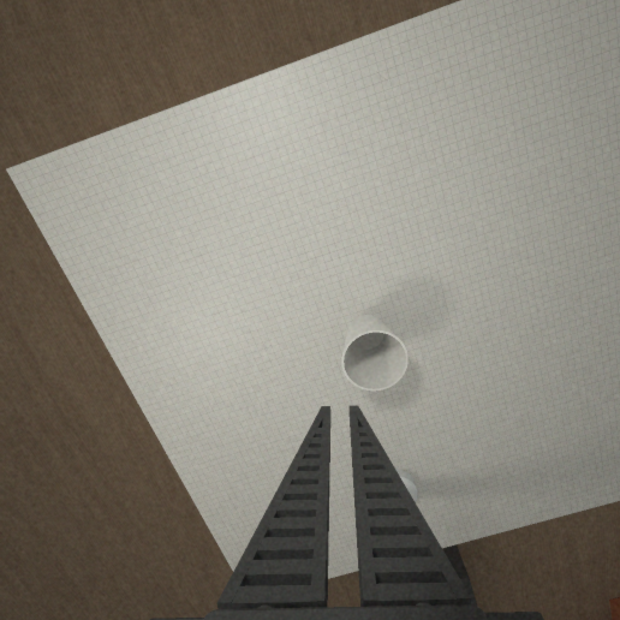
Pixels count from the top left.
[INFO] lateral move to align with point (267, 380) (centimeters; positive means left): +11.8
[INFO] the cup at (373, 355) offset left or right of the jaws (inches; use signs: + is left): -2.3
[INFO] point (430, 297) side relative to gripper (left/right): right
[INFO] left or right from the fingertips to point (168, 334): left
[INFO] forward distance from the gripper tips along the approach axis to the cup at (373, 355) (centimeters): 32.2
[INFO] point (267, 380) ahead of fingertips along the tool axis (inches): 13.4
